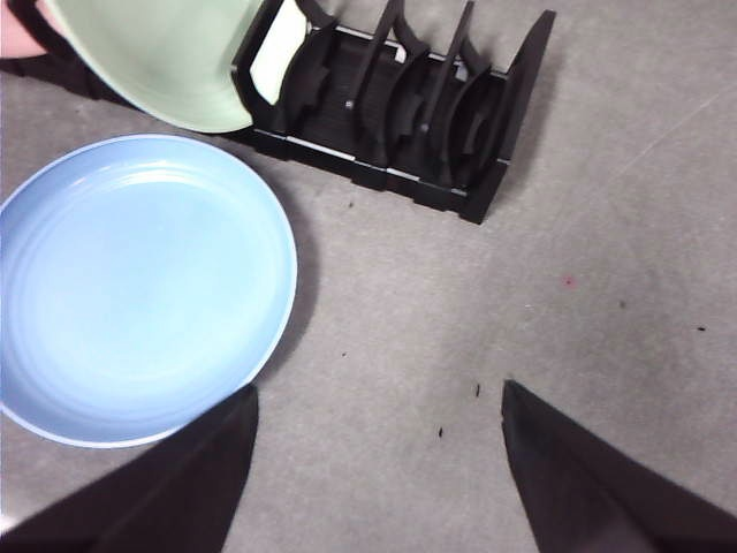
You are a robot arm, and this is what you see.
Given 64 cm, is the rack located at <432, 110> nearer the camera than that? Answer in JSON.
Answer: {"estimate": true}
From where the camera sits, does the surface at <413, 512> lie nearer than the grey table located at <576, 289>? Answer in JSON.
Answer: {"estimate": true}
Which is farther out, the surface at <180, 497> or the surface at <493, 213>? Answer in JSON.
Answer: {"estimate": "surface at <493, 213>"}
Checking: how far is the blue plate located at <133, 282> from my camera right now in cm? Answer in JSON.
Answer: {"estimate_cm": 34.0}
